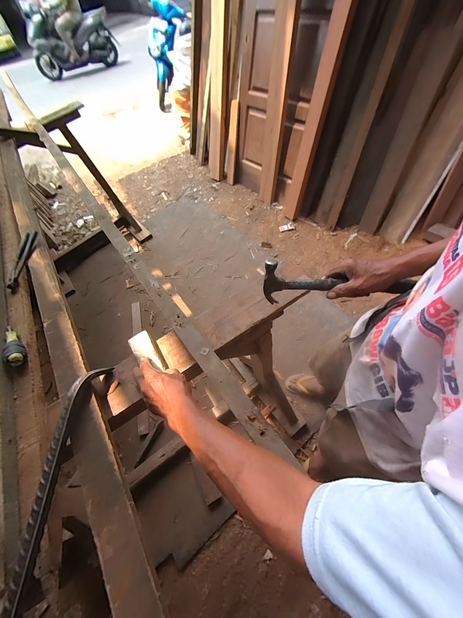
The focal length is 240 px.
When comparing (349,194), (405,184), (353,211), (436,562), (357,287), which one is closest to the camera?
(436,562)

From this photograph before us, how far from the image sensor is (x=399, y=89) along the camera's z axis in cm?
110.8

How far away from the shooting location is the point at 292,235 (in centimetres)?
172.8

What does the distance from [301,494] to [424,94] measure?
161.4cm

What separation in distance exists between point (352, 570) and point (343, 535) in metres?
0.018

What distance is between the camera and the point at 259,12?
1241mm

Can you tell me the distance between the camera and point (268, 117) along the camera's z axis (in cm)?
151.6

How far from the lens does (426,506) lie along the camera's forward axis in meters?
0.153

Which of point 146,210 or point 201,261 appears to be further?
point 146,210

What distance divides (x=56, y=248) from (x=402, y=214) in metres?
2.424

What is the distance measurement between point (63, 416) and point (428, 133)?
1.764 metres

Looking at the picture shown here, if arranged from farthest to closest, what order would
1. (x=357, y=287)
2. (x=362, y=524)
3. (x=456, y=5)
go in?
(x=456, y=5) > (x=357, y=287) > (x=362, y=524)

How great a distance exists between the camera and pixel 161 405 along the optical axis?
1.343 feet

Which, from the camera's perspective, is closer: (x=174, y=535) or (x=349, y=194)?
(x=174, y=535)

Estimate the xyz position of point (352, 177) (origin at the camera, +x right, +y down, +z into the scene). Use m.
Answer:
(0.719, -0.781, 1.398)

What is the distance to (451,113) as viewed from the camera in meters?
1.055

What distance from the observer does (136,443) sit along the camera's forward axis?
1081 millimetres

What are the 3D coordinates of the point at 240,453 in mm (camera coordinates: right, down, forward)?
(11, 180, 293)

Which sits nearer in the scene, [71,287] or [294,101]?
[294,101]

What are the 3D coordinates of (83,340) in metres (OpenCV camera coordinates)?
(-0.860, 0.182, 1.373)

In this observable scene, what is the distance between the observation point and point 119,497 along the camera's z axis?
15.51 inches

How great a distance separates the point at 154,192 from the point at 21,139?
1.104 metres

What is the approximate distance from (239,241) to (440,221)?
119.4cm
